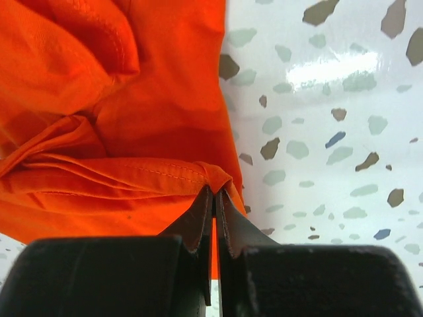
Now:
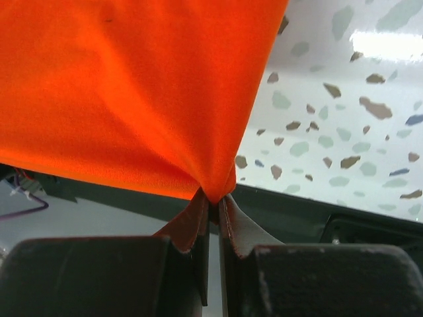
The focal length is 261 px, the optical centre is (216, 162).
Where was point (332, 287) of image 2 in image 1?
on the gripper
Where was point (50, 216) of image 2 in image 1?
out of view
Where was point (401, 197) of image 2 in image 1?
out of view
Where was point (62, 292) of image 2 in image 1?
on the gripper
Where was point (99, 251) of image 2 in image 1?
on the gripper
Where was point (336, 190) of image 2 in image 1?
out of view
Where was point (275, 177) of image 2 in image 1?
out of view
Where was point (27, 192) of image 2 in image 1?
out of view
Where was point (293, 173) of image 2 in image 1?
out of view
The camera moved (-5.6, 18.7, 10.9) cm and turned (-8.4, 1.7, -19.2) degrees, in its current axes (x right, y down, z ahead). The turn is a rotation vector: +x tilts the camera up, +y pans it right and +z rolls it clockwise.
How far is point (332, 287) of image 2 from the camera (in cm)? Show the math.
Match in image 1: it moves with the camera, so can't triangulate
Depth by eye ≈ 3.0 cm
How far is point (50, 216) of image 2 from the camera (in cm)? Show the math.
Match in image 1: out of view, so can't triangulate
Depth by eye ≈ 53.0 cm
